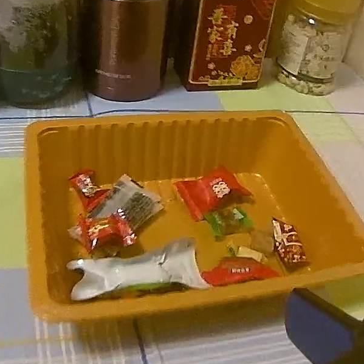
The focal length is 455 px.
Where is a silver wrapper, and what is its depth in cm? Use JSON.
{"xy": [133, 274], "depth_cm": 34.8}
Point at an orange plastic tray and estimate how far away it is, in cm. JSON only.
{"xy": [331, 185], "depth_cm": 38.3}
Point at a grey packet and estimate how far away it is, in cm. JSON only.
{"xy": [134, 201], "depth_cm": 41.0}
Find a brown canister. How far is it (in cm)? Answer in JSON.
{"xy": [128, 15], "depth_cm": 49.2}
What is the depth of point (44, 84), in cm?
51.4
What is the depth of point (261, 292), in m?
0.29
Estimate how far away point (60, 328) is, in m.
0.33
